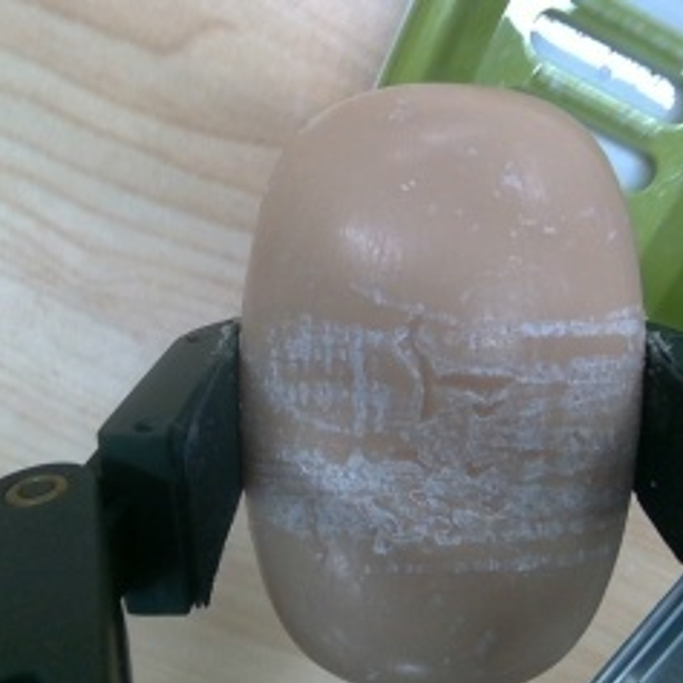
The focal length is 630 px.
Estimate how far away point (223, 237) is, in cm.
16.3
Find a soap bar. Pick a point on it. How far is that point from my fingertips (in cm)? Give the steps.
Where the fingertips would meet: pixel (446, 381), depth ≈ 11.2 cm
Soap bar: pixel (442, 390), depth ≈ 7.5 cm
Ahead = object depth − fingertip depth = 7.5 − 11.2 = -3.7 cm
Right of the fingertips ≈ -0.3 cm
Down from the fingertips ≈ -0.1 cm
Total distance = √(ahead² + right² + down²) = √((-3.7)² + (-0.3)² + (-0.1)²) = 3.7 cm
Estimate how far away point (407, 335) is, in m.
0.074
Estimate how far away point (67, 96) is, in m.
0.148
